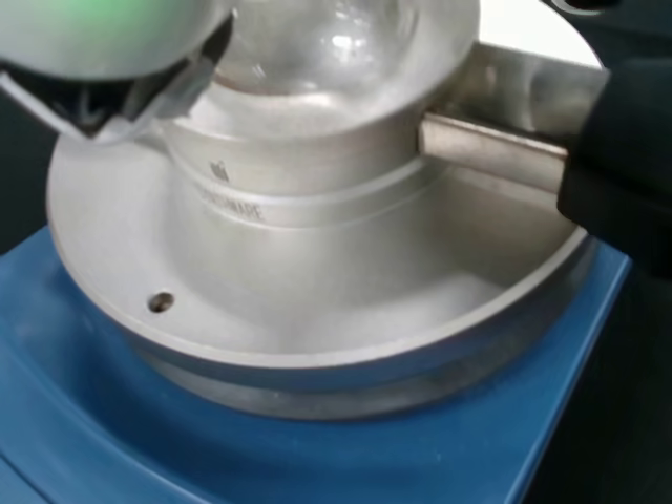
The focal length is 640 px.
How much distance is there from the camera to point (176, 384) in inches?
6.37

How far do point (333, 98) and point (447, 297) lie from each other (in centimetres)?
4.6

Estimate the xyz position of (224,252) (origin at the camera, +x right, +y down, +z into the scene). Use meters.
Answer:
(-0.025, 0.000, 0.142)

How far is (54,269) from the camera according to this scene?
189mm

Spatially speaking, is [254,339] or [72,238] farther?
[72,238]

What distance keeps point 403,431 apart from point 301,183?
61 mm

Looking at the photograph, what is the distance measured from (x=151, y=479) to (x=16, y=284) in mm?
76

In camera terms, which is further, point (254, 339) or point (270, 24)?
point (270, 24)

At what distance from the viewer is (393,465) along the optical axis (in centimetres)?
14.2

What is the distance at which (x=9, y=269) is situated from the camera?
0.619 feet

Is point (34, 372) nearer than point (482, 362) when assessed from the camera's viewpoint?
No

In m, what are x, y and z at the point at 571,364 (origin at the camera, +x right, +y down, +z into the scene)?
(0.056, 0.027, 0.154)

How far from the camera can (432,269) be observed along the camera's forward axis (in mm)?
132

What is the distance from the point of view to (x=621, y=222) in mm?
110

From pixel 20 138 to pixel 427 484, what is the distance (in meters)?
0.281

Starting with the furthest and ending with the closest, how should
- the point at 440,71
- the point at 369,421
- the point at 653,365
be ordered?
the point at 653,365, the point at 369,421, the point at 440,71

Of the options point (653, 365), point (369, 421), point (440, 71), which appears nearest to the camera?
point (440, 71)

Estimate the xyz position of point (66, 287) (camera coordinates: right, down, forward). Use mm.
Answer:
(-78, 10, 185)

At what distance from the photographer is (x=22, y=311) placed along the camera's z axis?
0.586 feet

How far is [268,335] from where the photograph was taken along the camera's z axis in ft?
0.421

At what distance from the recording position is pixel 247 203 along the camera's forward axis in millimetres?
140

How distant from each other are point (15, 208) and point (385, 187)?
0.223m

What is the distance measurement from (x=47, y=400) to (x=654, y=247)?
0.140 m
